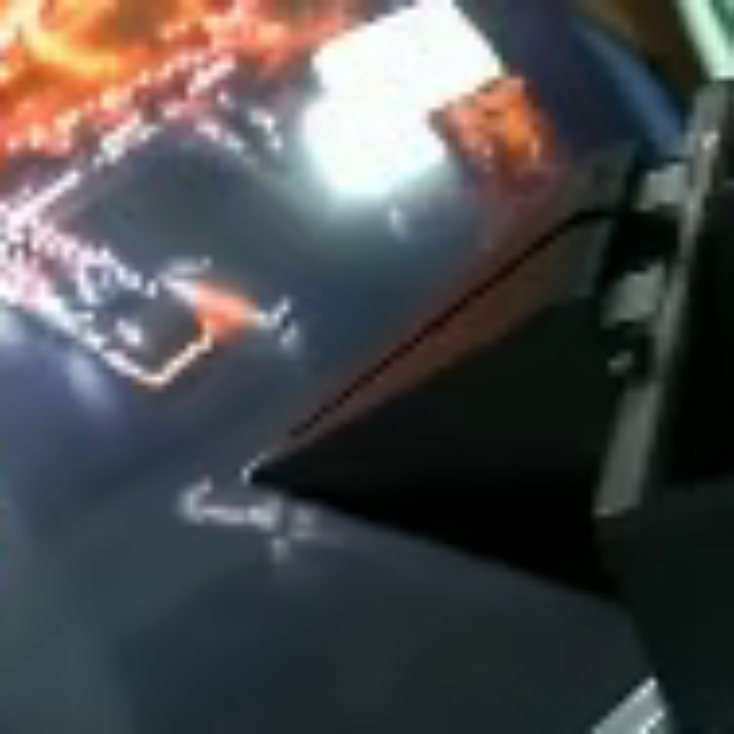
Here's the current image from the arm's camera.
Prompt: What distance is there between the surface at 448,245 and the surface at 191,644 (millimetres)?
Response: 164mm

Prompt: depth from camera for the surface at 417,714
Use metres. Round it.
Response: 0.52m

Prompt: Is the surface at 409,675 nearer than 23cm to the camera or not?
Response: no

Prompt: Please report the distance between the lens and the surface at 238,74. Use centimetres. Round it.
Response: 56cm

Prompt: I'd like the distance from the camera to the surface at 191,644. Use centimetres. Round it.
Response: 49cm

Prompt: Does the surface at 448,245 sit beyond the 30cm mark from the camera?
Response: yes

